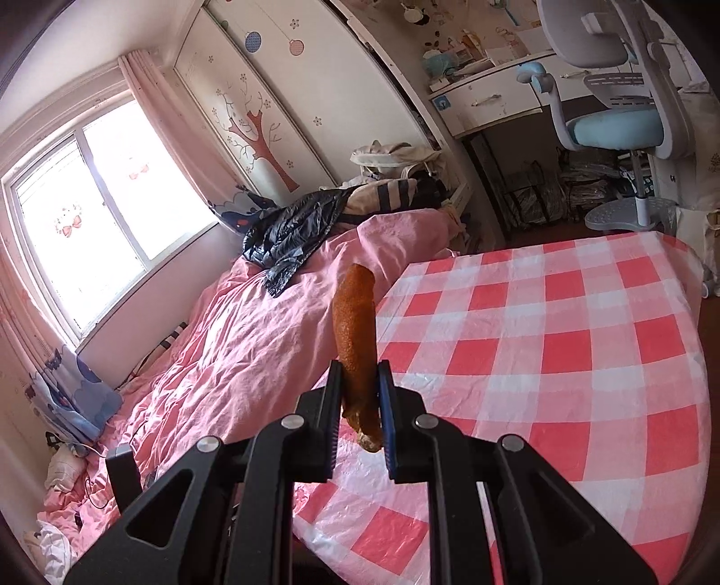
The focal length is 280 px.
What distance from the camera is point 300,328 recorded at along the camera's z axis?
1.638 ft

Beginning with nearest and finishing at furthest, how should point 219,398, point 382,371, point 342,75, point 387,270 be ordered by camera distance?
point 382,371 < point 219,398 < point 387,270 < point 342,75

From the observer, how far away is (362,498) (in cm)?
22.2

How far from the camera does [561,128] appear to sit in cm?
45.2

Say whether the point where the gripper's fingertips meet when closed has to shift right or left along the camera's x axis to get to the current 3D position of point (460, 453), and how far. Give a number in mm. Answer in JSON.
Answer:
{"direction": "right", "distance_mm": 25}

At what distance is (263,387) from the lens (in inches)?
16.66

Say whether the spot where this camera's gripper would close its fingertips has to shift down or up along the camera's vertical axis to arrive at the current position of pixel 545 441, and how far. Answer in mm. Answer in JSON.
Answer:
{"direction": "down", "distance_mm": 79}

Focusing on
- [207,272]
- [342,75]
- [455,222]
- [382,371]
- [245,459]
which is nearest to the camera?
[245,459]

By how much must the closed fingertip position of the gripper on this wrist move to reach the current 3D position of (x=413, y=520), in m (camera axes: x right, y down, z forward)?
(0.044, 0.149, 0.050)

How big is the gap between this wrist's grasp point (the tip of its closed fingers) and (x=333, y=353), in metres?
0.34

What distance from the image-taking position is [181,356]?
1020 millimetres

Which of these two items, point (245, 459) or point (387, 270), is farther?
point (387, 270)

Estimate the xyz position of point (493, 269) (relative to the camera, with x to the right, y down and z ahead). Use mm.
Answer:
(212, -53, 404)

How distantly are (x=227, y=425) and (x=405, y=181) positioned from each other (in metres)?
0.76

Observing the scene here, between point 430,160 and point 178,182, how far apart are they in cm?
156.1

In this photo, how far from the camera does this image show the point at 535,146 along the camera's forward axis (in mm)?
1115

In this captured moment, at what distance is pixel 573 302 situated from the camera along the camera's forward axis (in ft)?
0.85

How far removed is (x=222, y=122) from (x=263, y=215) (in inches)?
32.42

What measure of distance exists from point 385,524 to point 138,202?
1954 mm

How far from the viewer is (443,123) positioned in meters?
0.92

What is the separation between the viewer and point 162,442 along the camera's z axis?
0.47 m

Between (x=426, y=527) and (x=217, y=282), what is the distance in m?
1.48

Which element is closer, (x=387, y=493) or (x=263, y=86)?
(x=387, y=493)

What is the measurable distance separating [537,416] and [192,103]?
2321 millimetres

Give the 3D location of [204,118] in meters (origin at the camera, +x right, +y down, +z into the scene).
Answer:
(-1.113, -1.317, 1.417)

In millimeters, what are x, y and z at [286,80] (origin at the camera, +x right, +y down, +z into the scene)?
(-376, -1135, 1043)
